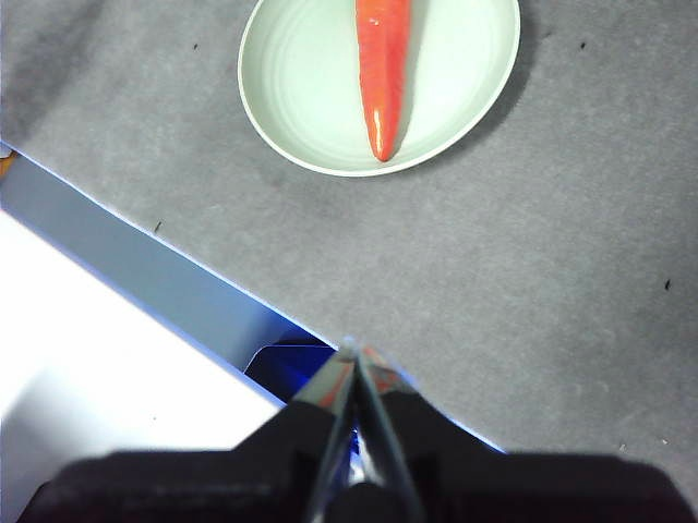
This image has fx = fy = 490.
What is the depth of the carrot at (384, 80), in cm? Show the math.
Real span ≈ 3.1 cm
Edges: (359, 80), (404, 80)
Apparent span = 404 - 359 = 45 px
Distance = focal length · real span / apparent span = 490 · 3.1 / 45 = 33.8 cm
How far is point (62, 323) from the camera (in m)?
0.38
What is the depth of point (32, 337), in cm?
38.1
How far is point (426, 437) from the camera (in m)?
0.08
